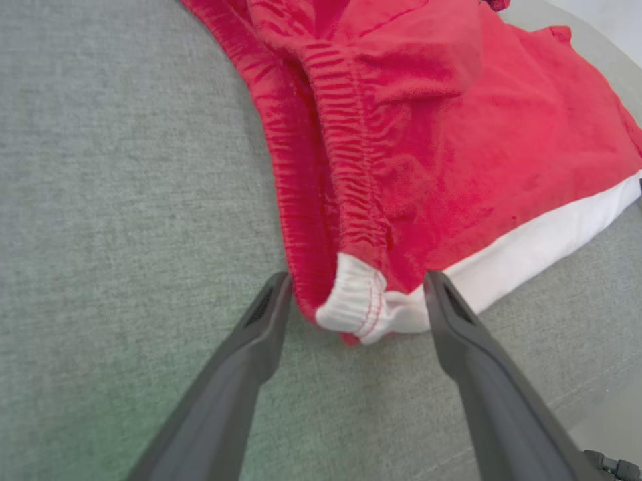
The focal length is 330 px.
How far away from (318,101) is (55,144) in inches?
3.16

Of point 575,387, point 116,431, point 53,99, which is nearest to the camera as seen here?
point 116,431

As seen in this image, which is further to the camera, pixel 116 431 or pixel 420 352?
pixel 420 352

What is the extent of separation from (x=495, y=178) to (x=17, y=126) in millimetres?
180

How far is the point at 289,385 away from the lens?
0.101 metres

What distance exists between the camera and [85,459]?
7.9cm

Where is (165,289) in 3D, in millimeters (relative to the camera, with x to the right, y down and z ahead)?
(-42, 13, 93)

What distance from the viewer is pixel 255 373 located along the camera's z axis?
0.251 ft

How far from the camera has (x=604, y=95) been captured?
212 mm

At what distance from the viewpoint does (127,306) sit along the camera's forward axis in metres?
0.088

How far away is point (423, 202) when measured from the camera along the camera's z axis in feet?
0.429

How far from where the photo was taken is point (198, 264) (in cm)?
9.7

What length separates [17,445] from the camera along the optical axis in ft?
0.250

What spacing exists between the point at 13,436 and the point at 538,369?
17.3 centimetres

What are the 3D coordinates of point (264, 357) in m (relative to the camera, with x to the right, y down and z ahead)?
(-0.013, 0.027, 0.079)

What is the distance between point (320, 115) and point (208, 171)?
4.2 cm

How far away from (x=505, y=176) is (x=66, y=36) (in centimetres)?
19.0

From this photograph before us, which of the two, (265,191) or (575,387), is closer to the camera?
(265,191)

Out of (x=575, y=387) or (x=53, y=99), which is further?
(x=575, y=387)

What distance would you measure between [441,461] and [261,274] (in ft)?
0.285

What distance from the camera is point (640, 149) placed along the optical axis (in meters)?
0.209

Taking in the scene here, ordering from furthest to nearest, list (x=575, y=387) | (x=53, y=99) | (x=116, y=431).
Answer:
1. (x=575, y=387)
2. (x=53, y=99)
3. (x=116, y=431)

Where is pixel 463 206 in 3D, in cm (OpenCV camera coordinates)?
(6.2, -1.5, 14.0)
